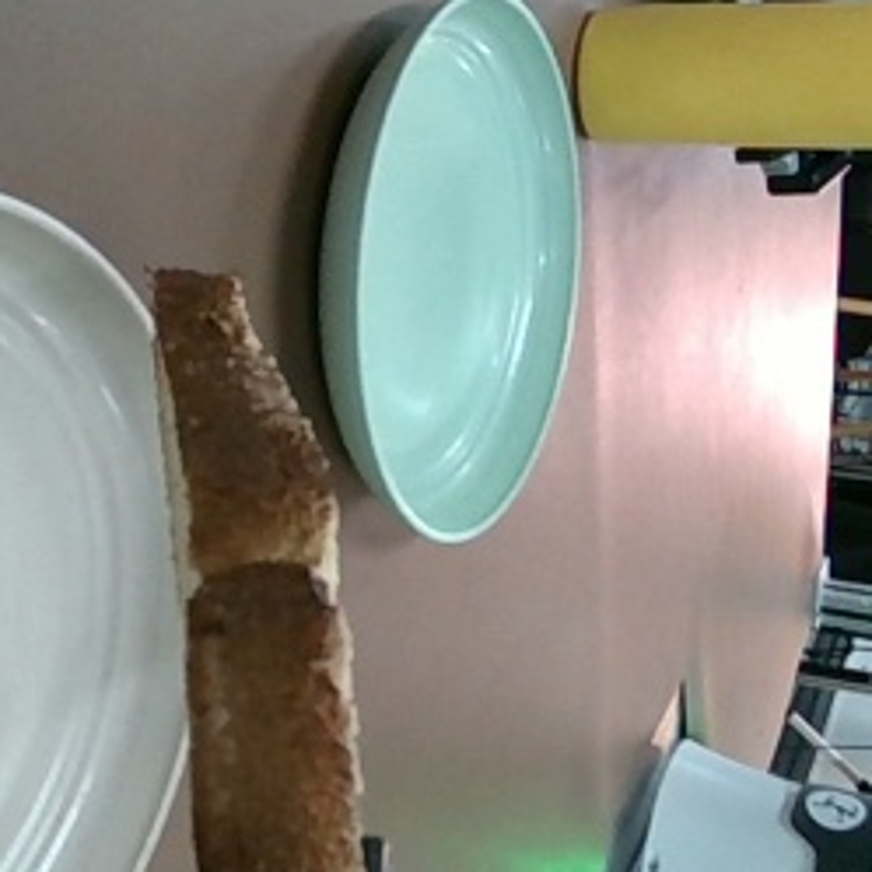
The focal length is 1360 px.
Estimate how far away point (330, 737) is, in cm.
13.5
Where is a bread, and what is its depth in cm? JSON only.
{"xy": [250, 474], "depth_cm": 15.6}
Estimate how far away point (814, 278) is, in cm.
135.0
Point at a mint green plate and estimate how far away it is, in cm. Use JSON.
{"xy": [453, 215], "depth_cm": 52.0}
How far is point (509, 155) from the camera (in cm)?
55.2
